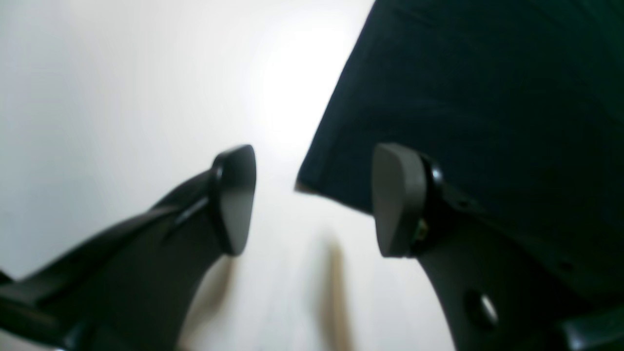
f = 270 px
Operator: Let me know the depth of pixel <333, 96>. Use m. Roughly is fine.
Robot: Looks like 0.21 metres.
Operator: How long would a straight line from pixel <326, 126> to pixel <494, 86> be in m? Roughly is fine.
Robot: Approximately 0.16 metres.
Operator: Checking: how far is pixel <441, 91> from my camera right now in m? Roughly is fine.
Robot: The camera is 0.23 metres from pixel <441, 91>.
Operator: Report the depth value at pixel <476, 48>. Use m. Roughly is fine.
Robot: It's about 0.24 metres away.
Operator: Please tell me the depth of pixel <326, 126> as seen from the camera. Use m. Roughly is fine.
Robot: Somewhere near 0.20 metres.
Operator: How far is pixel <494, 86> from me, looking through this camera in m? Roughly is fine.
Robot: Roughly 0.23 metres from the viewpoint.
